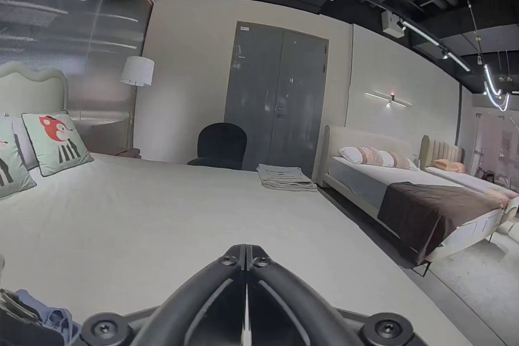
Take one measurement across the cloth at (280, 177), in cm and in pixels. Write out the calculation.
Real size ≈ 29.2 cm
Edge pixels: (259, 176), (310, 180)
Size in the image = √((310 − 259)² + (180 − 176)²) = 51 px
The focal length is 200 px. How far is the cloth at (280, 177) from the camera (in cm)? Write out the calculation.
Depth = focal length × real size ÷ size in the image = 200 × 29.2 ÷ 51 = 114.5 cm
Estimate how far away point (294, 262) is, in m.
0.473
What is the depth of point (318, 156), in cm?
304.2
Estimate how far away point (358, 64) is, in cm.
276.5
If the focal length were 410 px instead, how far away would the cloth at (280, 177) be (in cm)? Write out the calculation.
Depth = focal length × real size ÷ size in the image = 410 × 29.2 ÷ 51 = 234.7 cm
